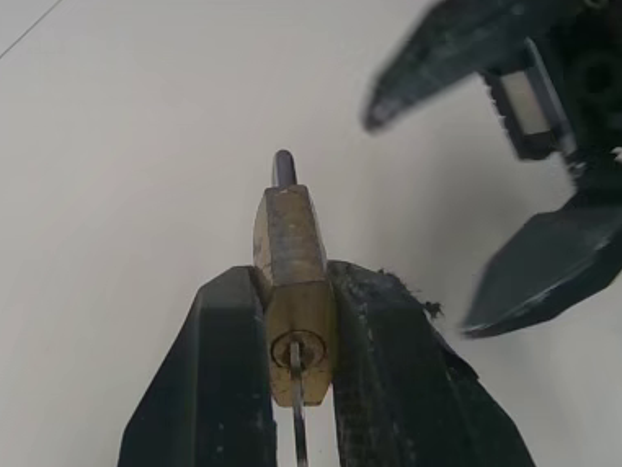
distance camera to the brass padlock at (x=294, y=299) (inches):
3.6
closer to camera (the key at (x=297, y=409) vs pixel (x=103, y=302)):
key at (x=297, y=409)
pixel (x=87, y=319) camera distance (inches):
9.5
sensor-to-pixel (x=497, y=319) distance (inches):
6.0
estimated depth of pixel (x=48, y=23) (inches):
16.9
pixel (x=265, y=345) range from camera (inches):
3.0
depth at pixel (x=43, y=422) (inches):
8.1
